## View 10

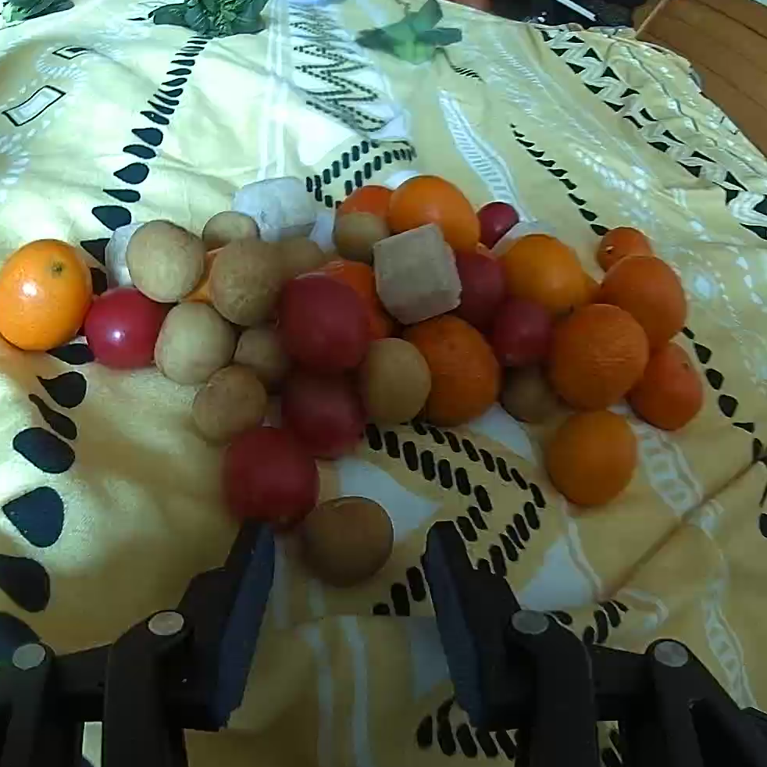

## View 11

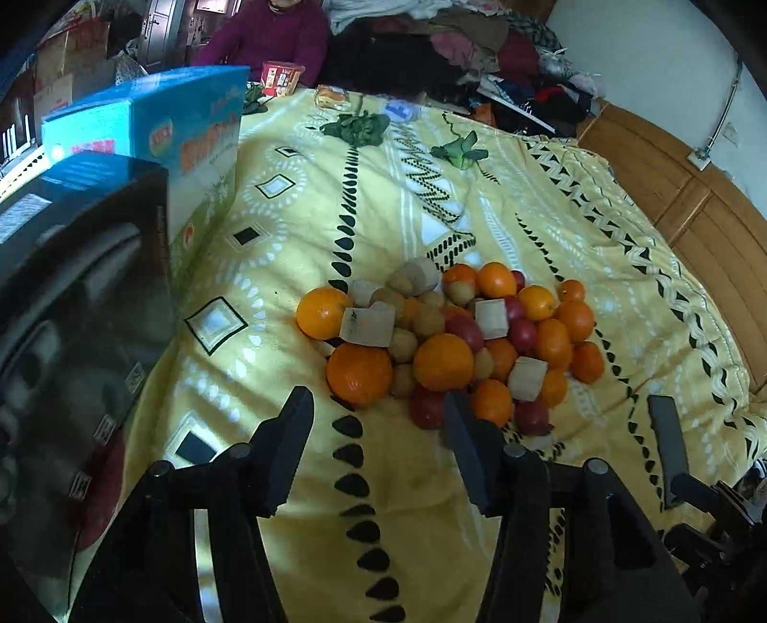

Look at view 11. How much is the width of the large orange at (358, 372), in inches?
1.6 in
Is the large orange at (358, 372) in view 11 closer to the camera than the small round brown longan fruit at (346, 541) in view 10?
Nope
